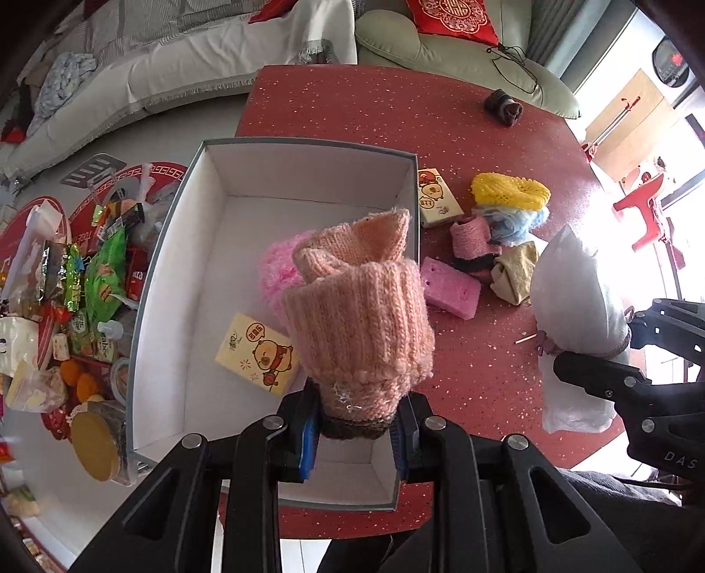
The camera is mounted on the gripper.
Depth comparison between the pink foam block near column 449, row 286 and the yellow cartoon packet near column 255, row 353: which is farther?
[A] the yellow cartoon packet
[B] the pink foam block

B

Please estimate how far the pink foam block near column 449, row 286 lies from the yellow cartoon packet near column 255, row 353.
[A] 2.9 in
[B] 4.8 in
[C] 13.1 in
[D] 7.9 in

D

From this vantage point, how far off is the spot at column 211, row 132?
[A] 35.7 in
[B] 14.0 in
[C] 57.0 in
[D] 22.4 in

A

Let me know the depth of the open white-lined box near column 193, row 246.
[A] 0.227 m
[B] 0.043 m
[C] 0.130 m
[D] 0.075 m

A

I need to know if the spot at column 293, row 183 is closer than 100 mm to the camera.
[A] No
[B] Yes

A

